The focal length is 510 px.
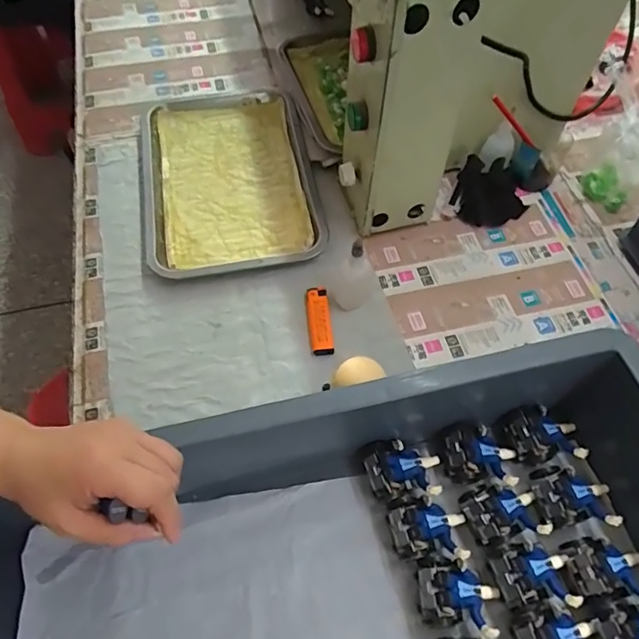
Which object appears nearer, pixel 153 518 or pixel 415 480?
pixel 153 518

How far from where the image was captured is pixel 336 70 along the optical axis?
72.8 cm

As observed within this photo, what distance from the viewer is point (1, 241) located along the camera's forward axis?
1.499m

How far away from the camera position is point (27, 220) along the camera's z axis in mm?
1548

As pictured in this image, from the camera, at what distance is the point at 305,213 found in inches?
24.27

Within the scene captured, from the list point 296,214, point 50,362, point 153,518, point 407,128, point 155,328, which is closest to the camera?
point 153,518

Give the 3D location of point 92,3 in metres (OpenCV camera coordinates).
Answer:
(-0.395, -0.549, 0.882)

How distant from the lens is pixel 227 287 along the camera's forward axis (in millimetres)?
583

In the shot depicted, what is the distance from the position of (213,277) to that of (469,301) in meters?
0.294

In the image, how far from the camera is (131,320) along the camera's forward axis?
554 mm

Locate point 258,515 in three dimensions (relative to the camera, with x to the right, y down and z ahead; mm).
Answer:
(-54, 175, 452)

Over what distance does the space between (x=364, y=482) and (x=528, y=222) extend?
387mm

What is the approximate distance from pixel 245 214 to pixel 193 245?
0.257ft

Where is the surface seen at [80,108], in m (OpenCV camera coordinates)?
(-0.350, -0.310, 0.743)

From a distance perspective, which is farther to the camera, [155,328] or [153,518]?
[155,328]

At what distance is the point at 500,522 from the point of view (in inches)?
16.15

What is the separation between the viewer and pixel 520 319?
0.564m

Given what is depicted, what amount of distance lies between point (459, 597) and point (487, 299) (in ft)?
1.019

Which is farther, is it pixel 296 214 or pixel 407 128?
pixel 296 214

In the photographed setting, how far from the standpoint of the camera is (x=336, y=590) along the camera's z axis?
420 mm

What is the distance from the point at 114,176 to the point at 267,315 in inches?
11.75

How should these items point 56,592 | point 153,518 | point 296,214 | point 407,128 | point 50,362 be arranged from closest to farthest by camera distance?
point 153,518
point 56,592
point 407,128
point 296,214
point 50,362

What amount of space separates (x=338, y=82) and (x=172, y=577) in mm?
616
